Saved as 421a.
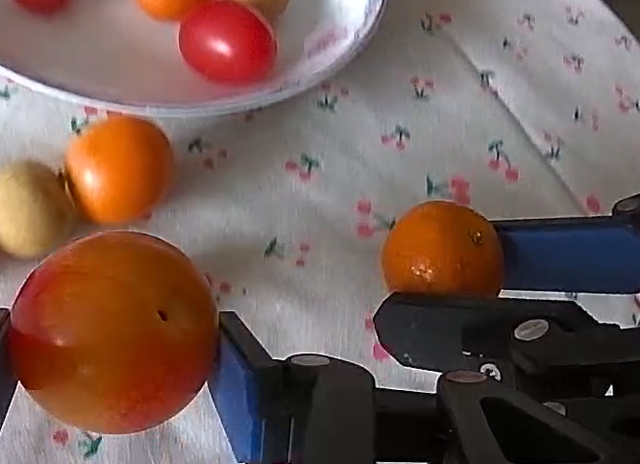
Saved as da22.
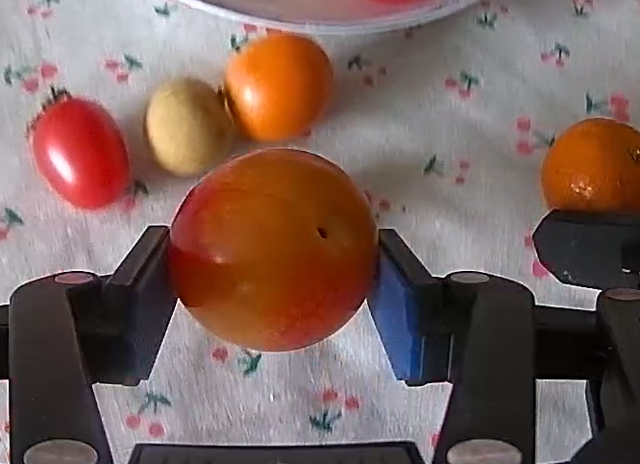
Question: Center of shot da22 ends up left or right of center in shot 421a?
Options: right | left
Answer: left

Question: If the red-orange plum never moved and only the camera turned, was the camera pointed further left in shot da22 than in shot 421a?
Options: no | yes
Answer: yes

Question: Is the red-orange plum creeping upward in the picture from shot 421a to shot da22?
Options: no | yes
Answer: yes

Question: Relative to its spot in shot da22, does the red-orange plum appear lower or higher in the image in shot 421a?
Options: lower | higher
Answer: lower

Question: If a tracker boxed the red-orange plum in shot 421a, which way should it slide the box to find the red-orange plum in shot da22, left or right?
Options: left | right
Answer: right

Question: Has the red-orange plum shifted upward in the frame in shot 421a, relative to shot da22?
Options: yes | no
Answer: no

